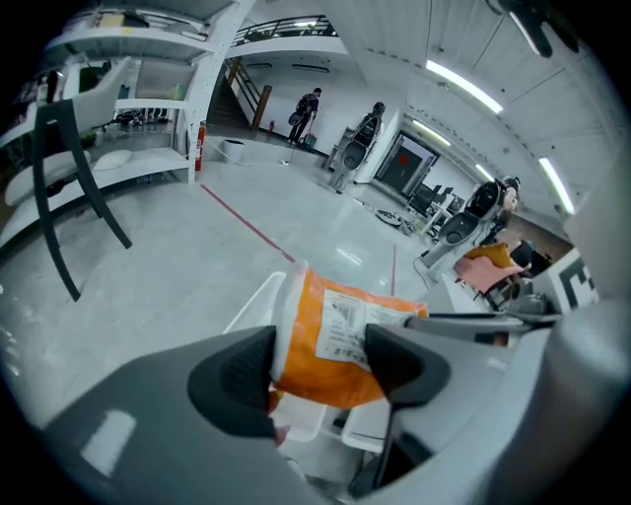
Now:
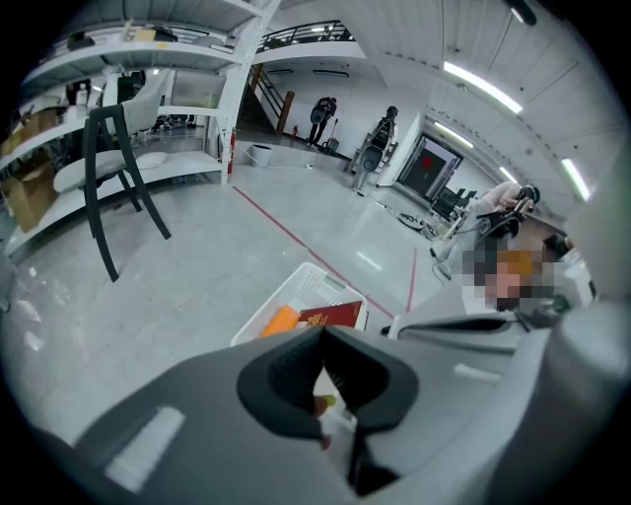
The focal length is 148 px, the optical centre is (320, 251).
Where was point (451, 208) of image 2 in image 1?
[427, 204]
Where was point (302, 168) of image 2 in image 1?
[277, 164]
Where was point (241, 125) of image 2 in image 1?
[214, 120]
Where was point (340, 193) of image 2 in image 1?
[317, 191]
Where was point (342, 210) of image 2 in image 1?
[319, 208]
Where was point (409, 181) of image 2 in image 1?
[386, 178]
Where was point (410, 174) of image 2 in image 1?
[387, 170]
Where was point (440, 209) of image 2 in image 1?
[417, 205]
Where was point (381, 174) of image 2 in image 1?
[358, 170]
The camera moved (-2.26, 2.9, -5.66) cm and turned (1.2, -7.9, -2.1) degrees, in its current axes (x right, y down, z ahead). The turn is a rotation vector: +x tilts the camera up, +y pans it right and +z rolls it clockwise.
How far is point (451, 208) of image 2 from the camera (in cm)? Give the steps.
Match in image 1: (427, 204)
Lens distortion: too large to triangulate
Depth by eye ≈ 260.6 cm
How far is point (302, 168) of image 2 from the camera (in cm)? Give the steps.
Match in image 1: (277, 164)
Lens distortion: too large to triangulate
Depth by eye ≈ 236.6 cm
